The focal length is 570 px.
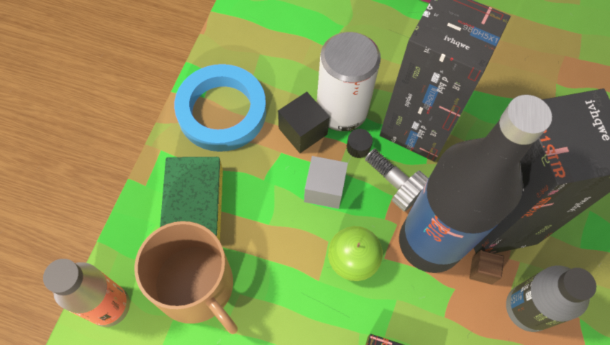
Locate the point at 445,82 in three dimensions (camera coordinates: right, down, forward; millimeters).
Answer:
(139, -89, 564)

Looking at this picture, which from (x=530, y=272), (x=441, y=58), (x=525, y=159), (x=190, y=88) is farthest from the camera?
(x=190, y=88)

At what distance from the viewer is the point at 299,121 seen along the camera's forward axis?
0.67m

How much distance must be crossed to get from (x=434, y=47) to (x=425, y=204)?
0.482 feet

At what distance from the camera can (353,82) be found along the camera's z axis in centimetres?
61.4

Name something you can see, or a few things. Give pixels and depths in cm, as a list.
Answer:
- cap (359, 143): 69.2 cm
- cube (325, 182): 64.8 cm
- bolt (398, 180): 66.1 cm

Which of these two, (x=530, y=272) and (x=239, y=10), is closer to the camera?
(x=530, y=272)

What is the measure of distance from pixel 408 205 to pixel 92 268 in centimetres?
34.3

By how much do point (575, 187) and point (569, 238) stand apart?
224 mm

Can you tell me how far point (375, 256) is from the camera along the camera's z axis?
0.61 metres

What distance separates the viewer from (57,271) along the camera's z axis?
500mm

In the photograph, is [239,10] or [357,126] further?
[239,10]

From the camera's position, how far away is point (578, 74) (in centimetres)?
76.4

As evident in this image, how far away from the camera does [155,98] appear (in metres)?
1.61

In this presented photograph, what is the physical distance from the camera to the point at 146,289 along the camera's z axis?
572 millimetres

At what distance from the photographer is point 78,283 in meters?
0.50

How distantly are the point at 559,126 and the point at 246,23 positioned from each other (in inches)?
17.94

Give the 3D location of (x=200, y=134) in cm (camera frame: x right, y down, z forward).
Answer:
(-12.6, -4.6, 68.9)
